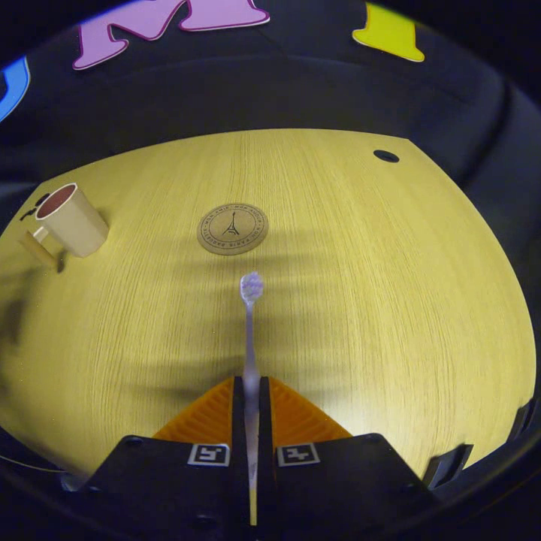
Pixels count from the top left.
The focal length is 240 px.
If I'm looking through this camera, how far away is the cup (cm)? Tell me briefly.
The z-distance from the camera to the cup is 24 centimeters.
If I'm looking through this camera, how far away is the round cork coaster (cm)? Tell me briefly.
The z-distance from the camera to the round cork coaster is 29 centimeters.
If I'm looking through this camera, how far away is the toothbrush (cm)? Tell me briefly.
The z-distance from the camera to the toothbrush is 18 centimeters.
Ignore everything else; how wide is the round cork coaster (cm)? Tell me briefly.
Side to side, the width of the round cork coaster is about 9 centimeters.
